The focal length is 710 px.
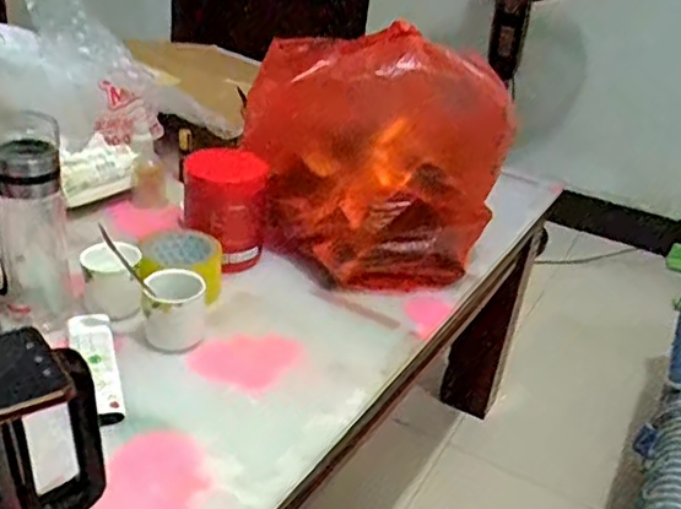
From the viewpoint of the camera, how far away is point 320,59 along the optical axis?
90.3 cm

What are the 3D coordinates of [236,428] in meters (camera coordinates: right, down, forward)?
(-0.101, 0.168, 0.685)

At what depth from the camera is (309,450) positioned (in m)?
0.660

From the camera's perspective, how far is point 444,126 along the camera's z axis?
98.2 centimetres

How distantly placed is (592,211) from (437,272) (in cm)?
134.8

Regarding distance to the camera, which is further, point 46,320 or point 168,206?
point 168,206

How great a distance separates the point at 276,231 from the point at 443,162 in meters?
0.267

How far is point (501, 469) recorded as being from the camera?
1373mm

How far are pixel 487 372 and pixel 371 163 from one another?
24.88 inches

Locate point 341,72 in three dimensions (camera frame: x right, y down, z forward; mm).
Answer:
(2, -229, 895)

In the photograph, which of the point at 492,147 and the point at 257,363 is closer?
the point at 257,363

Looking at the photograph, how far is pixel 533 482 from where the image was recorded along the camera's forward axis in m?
1.322

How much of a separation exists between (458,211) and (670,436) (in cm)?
36.8

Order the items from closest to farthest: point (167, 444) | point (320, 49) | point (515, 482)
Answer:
point (167, 444) < point (320, 49) < point (515, 482)

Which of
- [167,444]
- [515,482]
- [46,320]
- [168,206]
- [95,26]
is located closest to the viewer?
[167,444]

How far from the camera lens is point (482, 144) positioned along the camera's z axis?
94.7cm

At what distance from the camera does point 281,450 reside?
664 mm

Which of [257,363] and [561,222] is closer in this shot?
[257,363]

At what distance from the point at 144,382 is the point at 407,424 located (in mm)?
787

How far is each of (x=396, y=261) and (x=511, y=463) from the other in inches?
26.66

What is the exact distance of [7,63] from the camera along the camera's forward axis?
1.062 meters

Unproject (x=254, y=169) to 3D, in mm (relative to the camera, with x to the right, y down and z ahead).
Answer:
(-106, -105, 878)

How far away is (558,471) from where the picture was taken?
1409 mm
